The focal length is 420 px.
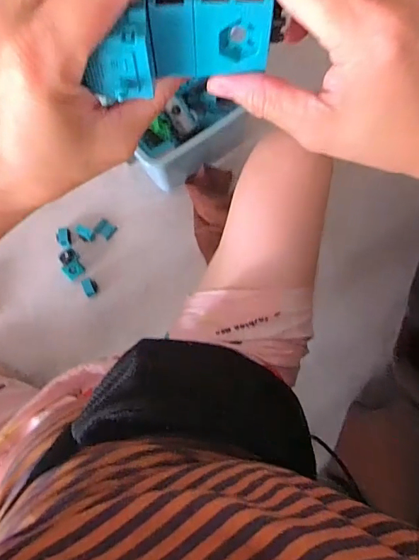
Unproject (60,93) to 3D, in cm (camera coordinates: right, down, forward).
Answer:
(-5.6, -7.0, 15.9)

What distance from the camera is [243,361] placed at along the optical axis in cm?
46.1

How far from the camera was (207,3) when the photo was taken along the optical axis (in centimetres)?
16.6

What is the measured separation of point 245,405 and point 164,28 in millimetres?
369

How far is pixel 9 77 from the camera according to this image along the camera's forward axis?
6.02 inches

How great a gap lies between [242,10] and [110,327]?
2.345ft

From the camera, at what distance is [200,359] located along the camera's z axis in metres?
0.452

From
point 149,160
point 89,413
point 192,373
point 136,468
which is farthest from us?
point 149,160

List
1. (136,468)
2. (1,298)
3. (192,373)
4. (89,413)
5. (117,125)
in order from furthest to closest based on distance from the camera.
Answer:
1. (1,298)
2. (192,373)
3. (89,413)
4. (136,468)
5. (117,125)

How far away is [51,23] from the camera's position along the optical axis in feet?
0.477

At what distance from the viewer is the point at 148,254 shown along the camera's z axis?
870mm

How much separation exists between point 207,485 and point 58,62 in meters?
0.269

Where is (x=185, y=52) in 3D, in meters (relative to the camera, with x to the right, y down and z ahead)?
(-0.011, -0.098, 0.182)

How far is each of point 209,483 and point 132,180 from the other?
0.727m

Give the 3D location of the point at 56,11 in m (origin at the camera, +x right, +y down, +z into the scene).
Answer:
(-0.053, -0.092, 0.145)

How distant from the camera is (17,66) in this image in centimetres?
14.9

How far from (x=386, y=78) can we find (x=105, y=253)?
2.510 feet

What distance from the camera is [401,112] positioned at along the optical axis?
0.573 ft

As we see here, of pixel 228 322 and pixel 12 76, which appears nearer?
pixel 12 76

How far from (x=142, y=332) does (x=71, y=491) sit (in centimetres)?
49.6

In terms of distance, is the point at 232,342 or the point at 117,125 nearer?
the point at 117,125

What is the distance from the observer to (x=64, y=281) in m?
0.842
